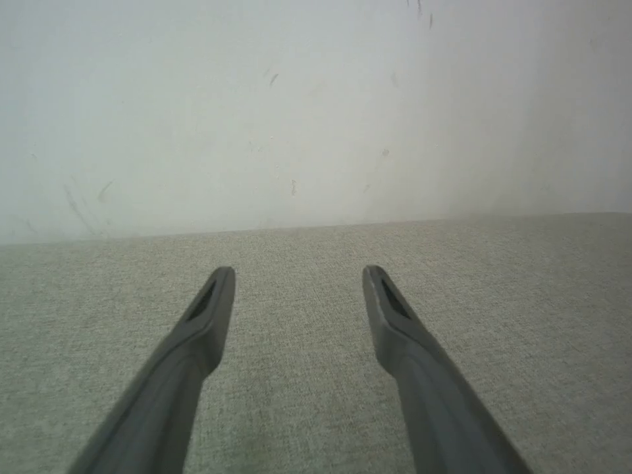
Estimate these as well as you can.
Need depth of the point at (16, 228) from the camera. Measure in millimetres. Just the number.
372
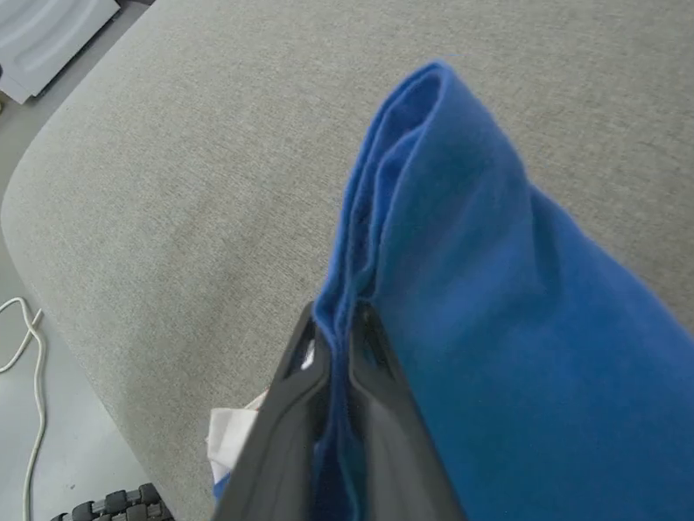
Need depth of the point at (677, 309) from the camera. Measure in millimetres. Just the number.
156
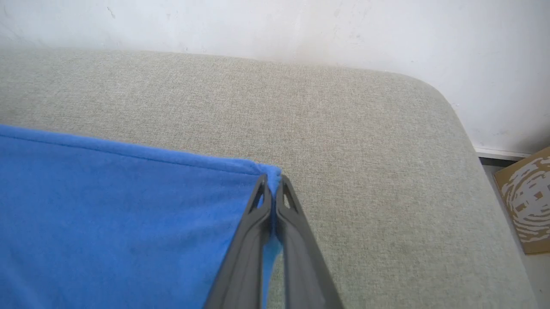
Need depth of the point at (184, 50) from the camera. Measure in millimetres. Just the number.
422
